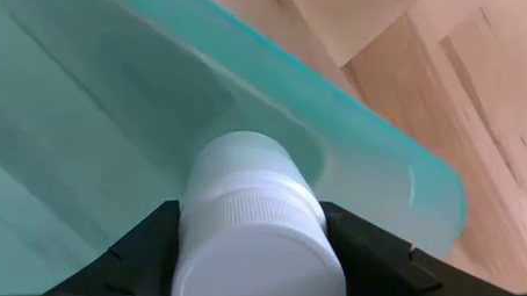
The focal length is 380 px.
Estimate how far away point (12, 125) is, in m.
0.14
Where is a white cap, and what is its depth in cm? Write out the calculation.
Location: (260, 286)
Edge pixels: (180, 245), (329, 245)
Apparent size = 329 - 180 = 149 px
Actual size ≈ 2.9 cm
Distance from the camera = focal length * actual size / apparent size = 380 * 2.9 / 149 = 7.4 cm
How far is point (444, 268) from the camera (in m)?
0.07
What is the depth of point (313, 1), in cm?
15.0
